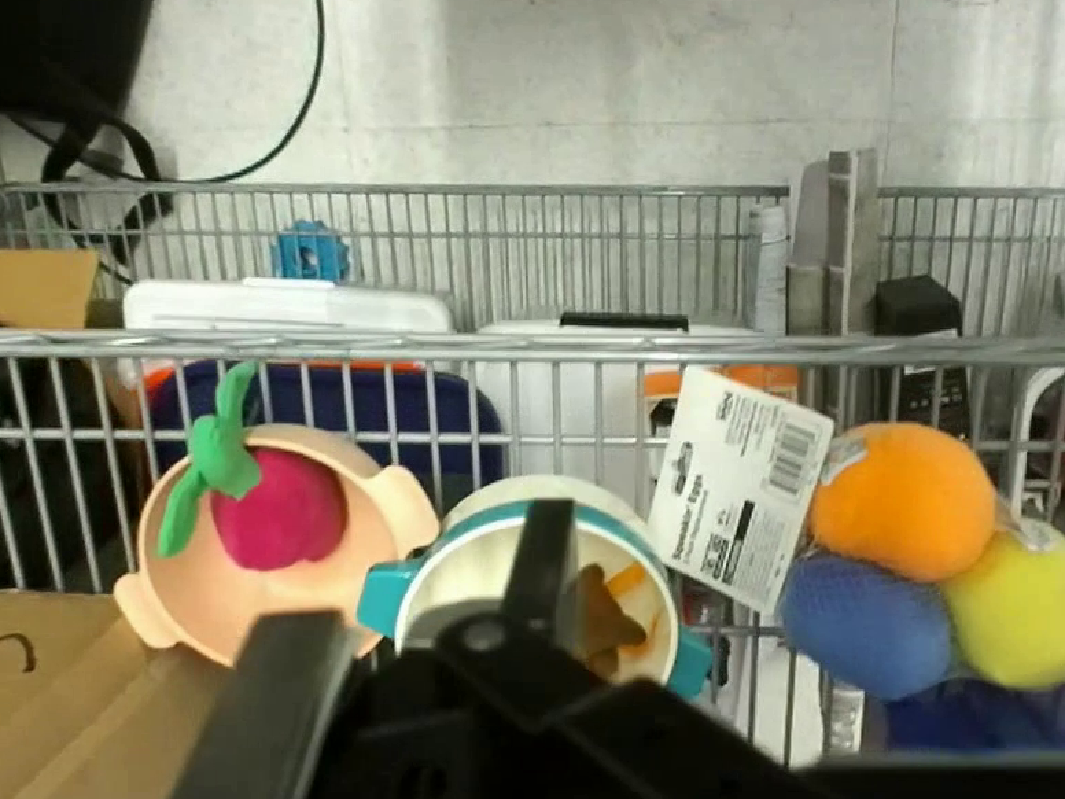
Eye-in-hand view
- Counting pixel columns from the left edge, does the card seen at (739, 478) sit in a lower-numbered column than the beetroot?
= no
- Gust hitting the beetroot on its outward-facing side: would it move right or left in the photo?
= right
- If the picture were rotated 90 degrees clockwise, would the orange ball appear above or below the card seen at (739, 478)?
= below
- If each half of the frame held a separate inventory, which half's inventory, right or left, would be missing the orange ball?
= left
